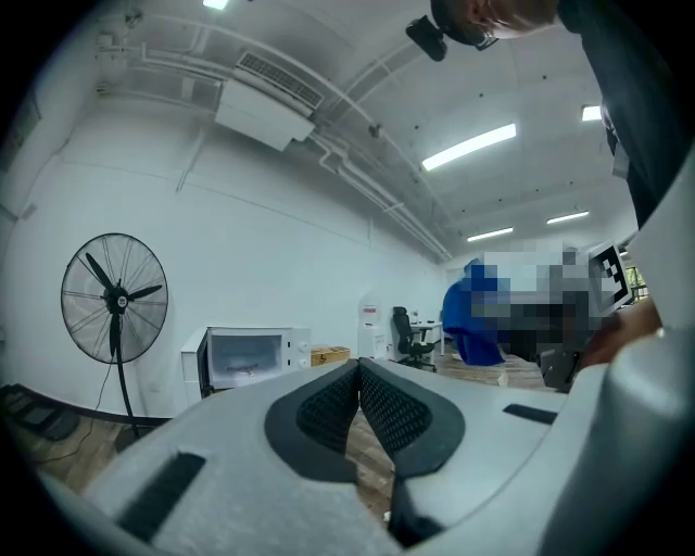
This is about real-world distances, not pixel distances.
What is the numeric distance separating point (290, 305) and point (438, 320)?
418.0cm

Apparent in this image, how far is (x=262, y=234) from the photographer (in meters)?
1.494

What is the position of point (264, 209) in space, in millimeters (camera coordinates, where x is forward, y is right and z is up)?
(1536, -922, 727)

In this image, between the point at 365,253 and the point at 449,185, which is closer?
the point at 365,253

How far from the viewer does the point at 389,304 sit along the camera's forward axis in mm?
2763

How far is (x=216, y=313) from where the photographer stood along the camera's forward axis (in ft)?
3.711

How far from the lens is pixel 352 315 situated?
7.097 ft

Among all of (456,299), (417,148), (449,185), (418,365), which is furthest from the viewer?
(449,185)

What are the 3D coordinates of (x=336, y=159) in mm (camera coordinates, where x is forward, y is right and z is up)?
(1841, -204, 1536)

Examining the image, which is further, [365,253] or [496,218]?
[496,218]

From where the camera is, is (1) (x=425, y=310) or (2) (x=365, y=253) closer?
(2) (x=365, y=253)

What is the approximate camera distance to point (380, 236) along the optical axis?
9.539 ft

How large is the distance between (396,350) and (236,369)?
8.605 ft

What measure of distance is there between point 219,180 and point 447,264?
5691 mm

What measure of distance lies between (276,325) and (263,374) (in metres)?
0.952

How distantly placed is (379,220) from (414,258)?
1379 mm

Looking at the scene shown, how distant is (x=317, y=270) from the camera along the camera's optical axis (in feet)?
6.225

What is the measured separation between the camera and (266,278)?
4.849 feet

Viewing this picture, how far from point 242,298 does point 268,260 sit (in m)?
0.443

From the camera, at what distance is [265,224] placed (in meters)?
1.528

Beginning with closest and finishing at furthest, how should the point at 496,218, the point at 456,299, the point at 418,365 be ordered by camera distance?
1. the point at 456,299
2. the point at 418,365
3. the point at 496,218

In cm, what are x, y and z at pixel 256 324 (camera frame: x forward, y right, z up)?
(135.3, -87.2, -42.6)

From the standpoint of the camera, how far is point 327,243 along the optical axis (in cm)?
205.4
